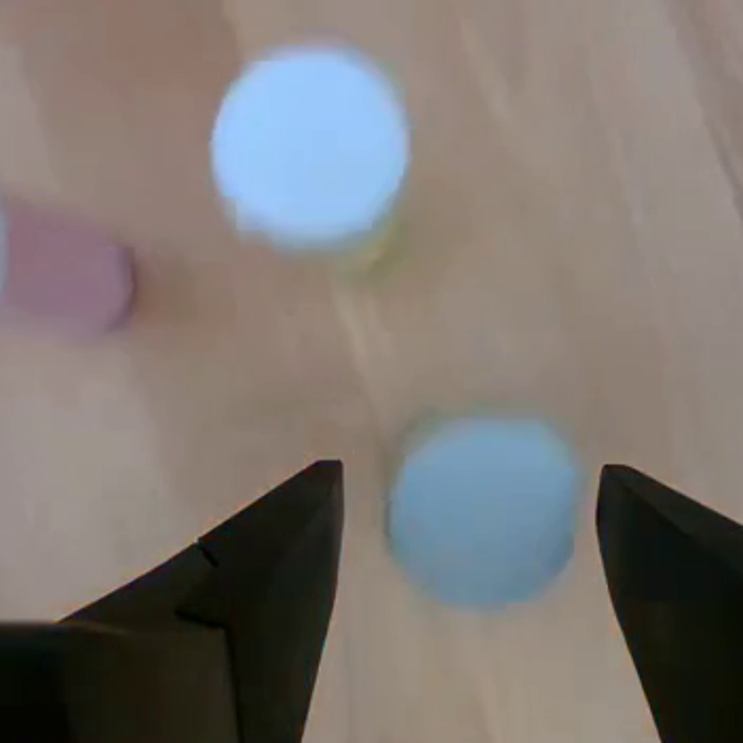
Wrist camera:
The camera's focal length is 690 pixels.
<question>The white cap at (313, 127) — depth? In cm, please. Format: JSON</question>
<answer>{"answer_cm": 9.1}</answer>
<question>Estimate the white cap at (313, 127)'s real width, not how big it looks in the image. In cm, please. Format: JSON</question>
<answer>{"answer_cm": 2.6}</answer>
